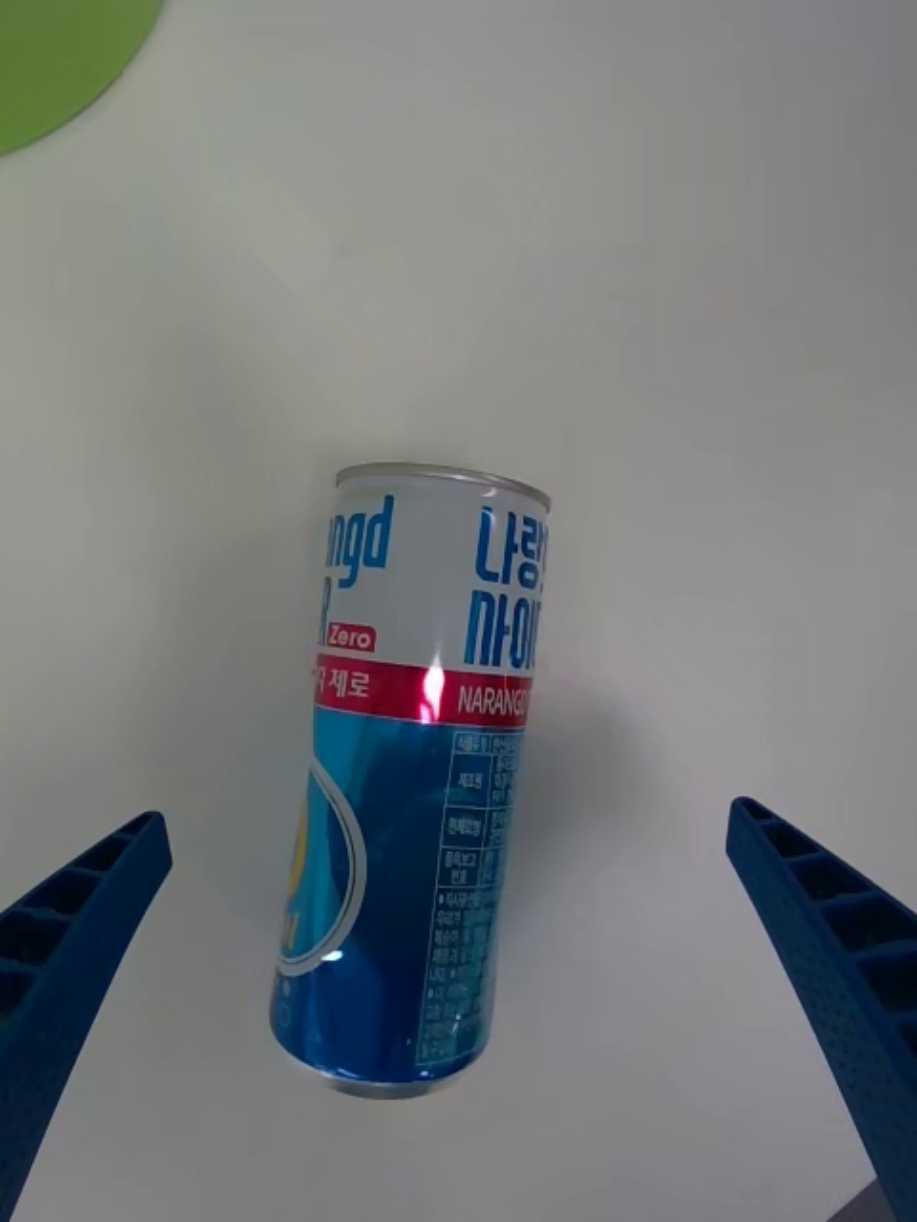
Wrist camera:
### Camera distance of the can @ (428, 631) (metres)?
About 0.16 metres.

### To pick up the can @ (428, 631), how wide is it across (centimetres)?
About 4 centimetres.

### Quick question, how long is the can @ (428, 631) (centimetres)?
About 13 centimetres.

